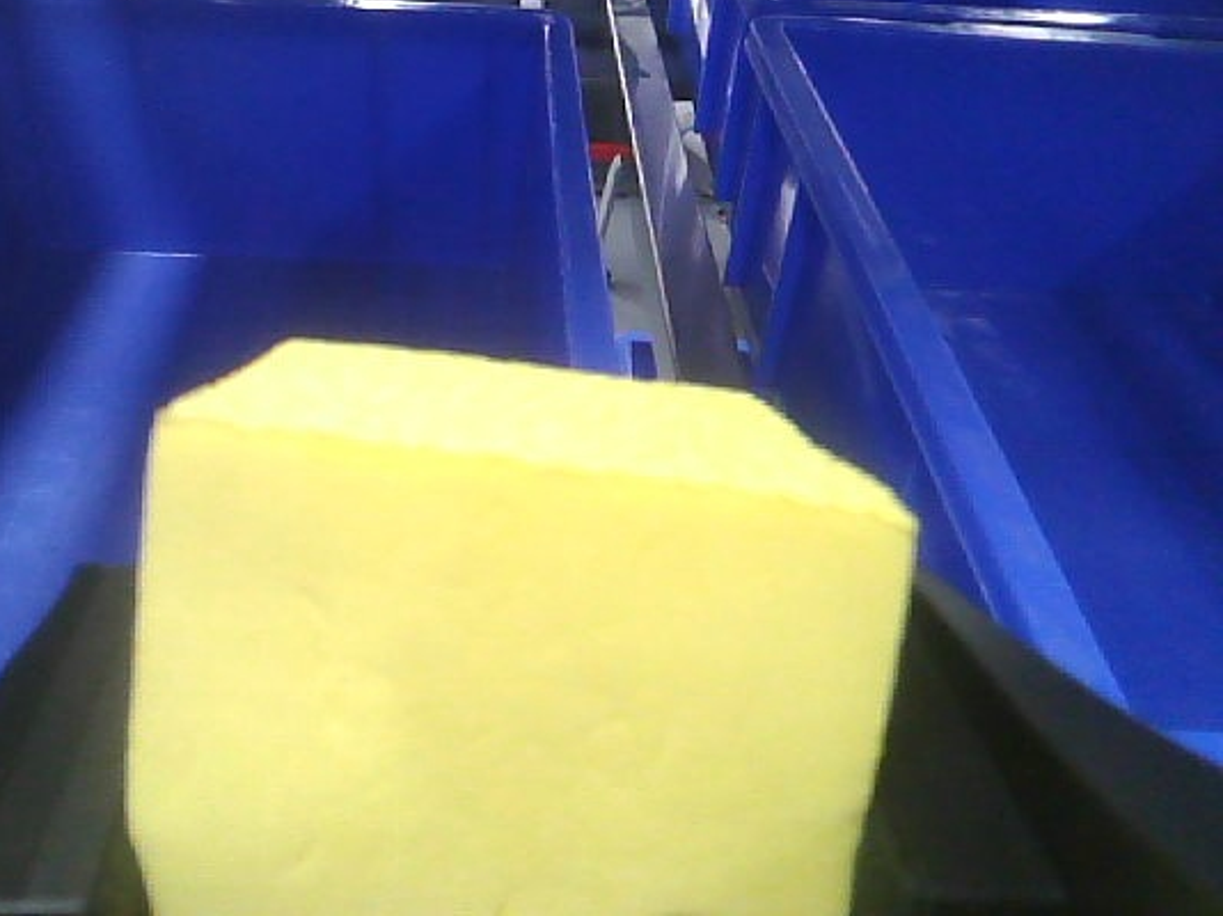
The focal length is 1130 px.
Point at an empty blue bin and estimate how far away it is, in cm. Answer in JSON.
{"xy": [218, 342], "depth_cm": 64.0}
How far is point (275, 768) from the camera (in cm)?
8.0
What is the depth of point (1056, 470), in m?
0.59
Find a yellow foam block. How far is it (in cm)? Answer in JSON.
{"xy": [516, 640], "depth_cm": 7.7}
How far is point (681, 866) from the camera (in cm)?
8.3
